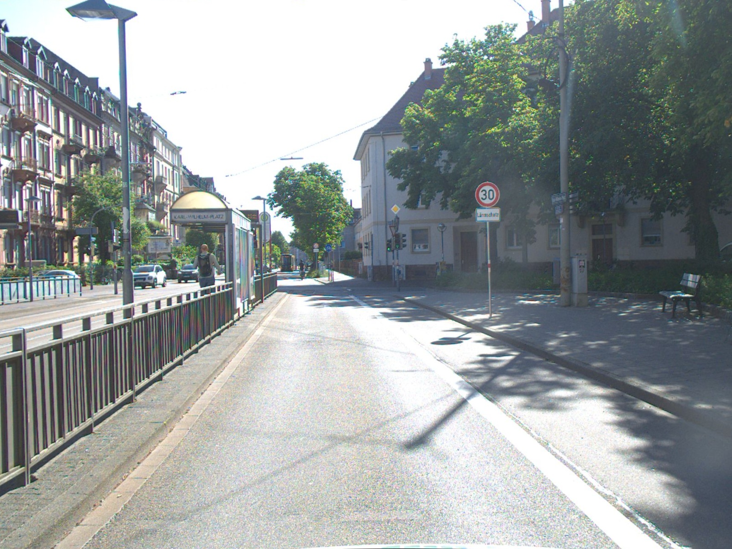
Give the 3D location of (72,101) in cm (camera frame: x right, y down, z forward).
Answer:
(-2620, -1472, 6736)

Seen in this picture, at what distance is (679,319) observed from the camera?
45.0ft

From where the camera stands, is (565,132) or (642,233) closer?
(565,132)

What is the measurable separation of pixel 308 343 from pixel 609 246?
36.8m

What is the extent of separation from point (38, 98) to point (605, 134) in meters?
52.0

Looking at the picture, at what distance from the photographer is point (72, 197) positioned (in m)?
68.9

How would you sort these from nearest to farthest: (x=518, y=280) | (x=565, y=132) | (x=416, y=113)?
(x=565, y=132) < (x=518, y=280) < (x=416, y=113)

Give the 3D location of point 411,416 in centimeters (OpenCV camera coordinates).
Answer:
(45, 133, 724)

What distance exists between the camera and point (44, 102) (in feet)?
202

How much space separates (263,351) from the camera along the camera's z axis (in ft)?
41.6

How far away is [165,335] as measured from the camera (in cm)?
924

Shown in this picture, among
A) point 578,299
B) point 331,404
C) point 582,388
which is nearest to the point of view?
point 331,404

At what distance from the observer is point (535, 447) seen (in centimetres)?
593

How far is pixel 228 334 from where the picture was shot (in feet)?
48.4

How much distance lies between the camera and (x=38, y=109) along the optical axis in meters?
60.1

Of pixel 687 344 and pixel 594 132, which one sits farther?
pixel 594 132

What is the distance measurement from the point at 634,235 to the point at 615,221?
157 centimetres

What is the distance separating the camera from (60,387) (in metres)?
5.38

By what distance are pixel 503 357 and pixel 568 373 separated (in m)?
1.69

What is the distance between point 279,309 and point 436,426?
669 inches

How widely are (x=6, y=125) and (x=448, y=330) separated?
4864 cm

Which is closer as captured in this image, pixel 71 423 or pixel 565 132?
pixel 71 423

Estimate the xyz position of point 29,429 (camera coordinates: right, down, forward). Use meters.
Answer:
(-2.11, 0.92, 4.75)
